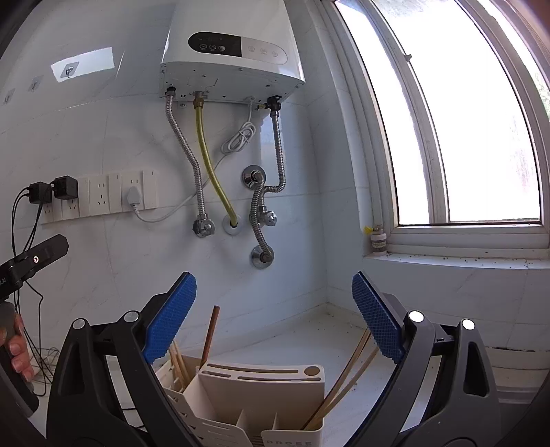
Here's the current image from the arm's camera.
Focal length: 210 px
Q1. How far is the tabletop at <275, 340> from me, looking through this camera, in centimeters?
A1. Approximately 52.6 cm.

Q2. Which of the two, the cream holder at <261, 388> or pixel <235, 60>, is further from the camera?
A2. Pixel <235, 60>.

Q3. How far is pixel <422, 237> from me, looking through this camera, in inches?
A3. The depth is 16.9 in.

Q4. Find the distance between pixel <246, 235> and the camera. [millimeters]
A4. 534 mm.

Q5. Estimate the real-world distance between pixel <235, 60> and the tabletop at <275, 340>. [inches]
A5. ~27.7 in

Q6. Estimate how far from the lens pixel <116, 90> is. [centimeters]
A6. That's 36.1 cm.

